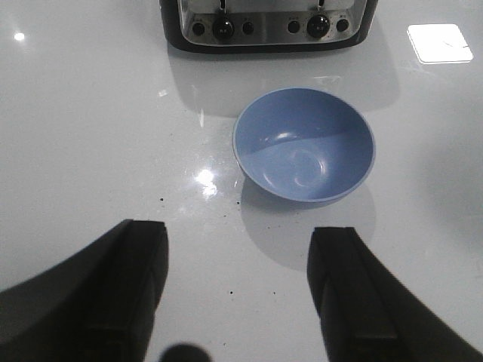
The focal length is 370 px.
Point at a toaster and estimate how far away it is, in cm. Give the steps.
Position in the image: (198, 26)
Endpoints: (164, 26), (370, 26)
Apparent span = 370 - 164 = 206 px
Real span ≈ 25.3 cm
Distance = focal length · real span / apparent span = 370 · 25.3 / 206 = 45.4 cm
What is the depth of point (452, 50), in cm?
49.6
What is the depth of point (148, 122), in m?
0.43
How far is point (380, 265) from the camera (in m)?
0.09
